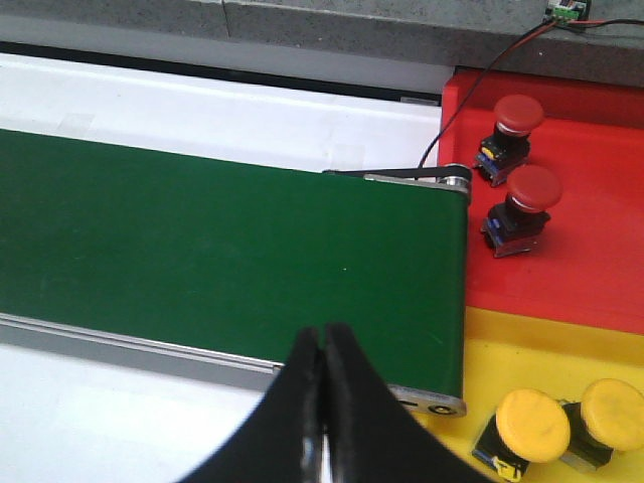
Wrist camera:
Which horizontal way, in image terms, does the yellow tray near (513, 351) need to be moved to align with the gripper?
left
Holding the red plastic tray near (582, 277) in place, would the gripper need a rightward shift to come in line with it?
yes
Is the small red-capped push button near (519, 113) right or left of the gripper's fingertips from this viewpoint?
right
